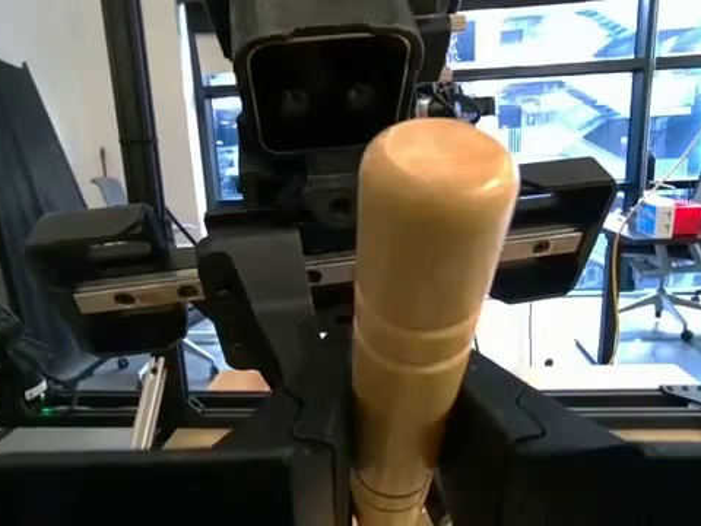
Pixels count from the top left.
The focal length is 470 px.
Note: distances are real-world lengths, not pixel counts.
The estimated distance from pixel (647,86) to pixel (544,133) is 71 centimeters.
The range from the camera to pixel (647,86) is 322 centimeters.
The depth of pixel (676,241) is 200 centimeters.
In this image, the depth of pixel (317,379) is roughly 8 centimeters.
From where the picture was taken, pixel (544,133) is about 345 centimeters away.
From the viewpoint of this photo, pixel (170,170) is 340 centimeters away.
